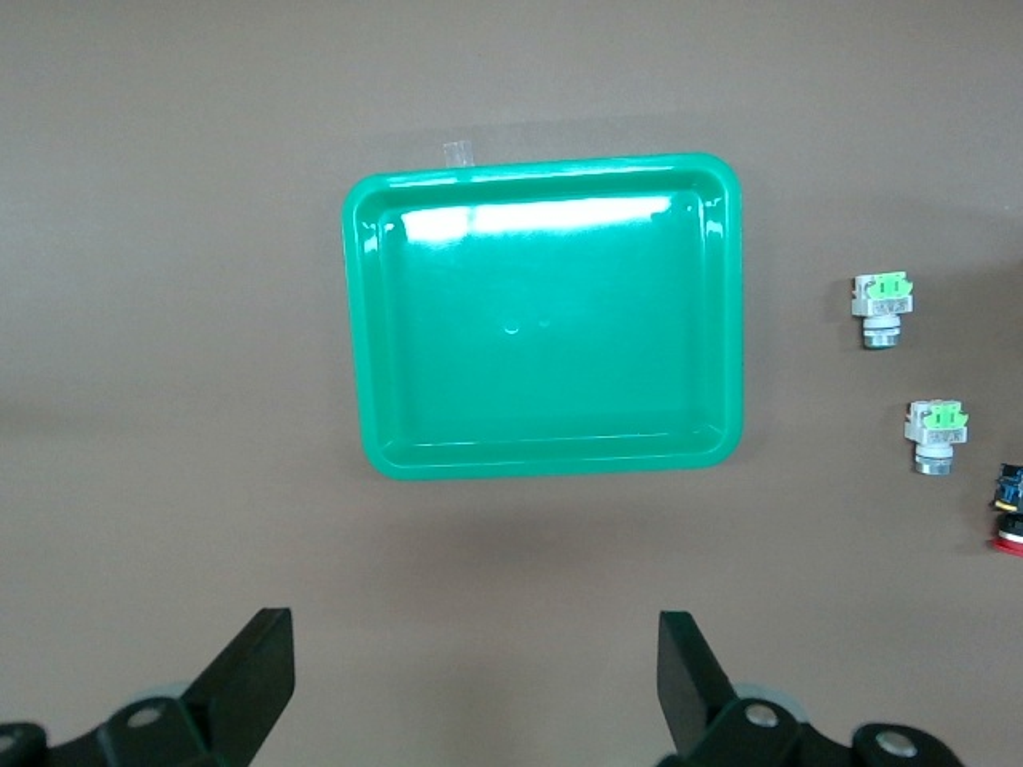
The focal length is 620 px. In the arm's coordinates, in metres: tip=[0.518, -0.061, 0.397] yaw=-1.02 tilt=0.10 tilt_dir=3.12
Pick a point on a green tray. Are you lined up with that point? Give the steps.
Green tray: at (549, 307)
Going straight down, the gripper lands at: (529, 382)
Error right in the image ≈ 0.017 m
Error up in the image ≈ 0.067 m
Image right, in the arm's axes = (cos(yaw), sin(yaw)) = (cos(-1.02), sin(-1.02)) = (0.523, -0.852)
Image up, in the arm's axes = (-sin(yaw), cos(yaw)) = (0.852, 0.523)
Move = error right × image right + error up × image up = 0.017 × (0.523, -0.852) + 0.067 × (0.852, 0.523) = (0.066, 0.021) m
New position = tip + move = (0.518, -0.061) + (0.066, 0.021) = (0.584, -0.040) m
Distance to move = √(0.066² + 0.021²) = 0.069 m
Lined up (within 0.02 m)? 0.069 ≥ 0.02, so no
